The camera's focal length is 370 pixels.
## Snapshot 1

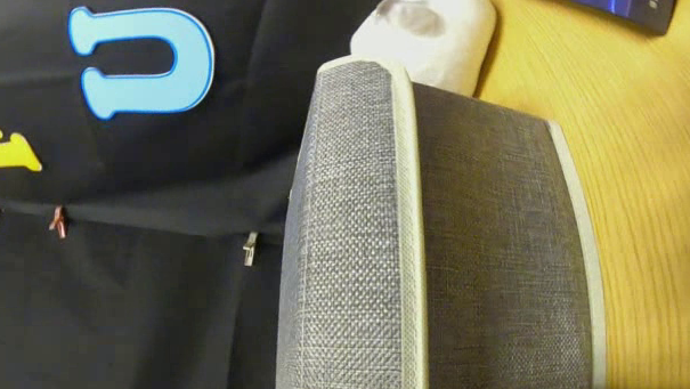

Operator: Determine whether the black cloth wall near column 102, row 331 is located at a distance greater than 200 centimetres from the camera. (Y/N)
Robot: N
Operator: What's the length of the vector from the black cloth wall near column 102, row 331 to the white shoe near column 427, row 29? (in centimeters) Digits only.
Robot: 111.9
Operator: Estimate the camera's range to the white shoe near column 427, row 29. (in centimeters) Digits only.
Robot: 29.6
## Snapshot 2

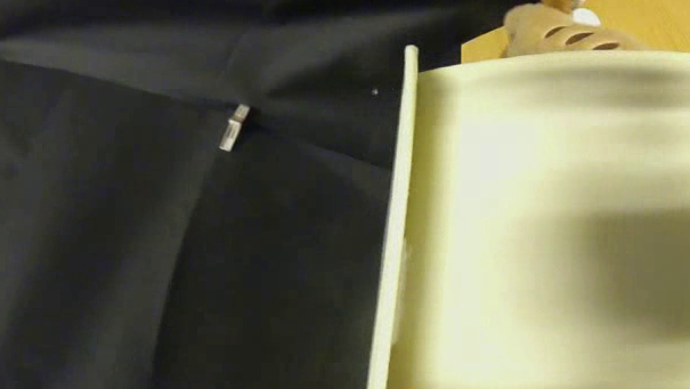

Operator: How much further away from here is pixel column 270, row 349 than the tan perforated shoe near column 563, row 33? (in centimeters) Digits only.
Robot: 30.2
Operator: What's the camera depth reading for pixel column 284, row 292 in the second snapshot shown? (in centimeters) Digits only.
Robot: 66.2
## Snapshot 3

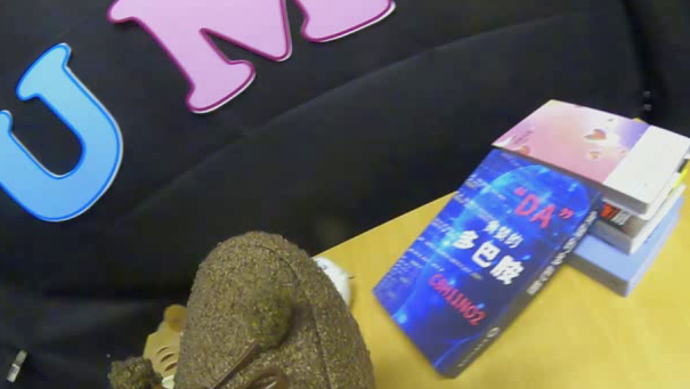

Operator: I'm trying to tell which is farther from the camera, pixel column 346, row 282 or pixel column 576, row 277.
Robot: pixel column 346, row 282
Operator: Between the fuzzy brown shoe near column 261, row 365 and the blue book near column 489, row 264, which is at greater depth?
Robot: blue book
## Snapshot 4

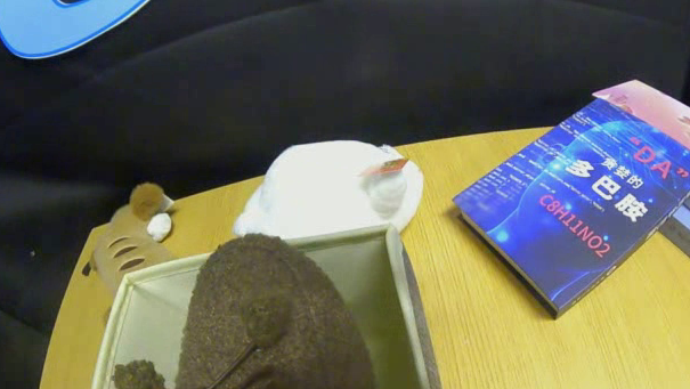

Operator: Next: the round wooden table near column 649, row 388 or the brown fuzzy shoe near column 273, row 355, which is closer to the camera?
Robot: brown fuzzy shoe
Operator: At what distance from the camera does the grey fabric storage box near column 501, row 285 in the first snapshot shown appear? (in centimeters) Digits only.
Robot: 15.9
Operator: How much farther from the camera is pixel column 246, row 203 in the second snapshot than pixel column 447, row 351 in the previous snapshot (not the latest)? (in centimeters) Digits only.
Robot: 34.7
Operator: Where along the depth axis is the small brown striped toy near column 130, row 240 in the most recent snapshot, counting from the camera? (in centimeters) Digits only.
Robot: 45.8
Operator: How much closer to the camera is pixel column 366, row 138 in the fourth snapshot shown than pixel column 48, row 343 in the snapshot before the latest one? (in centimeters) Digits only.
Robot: 11.7
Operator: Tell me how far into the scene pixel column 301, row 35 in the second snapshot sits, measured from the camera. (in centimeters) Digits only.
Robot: 60.4
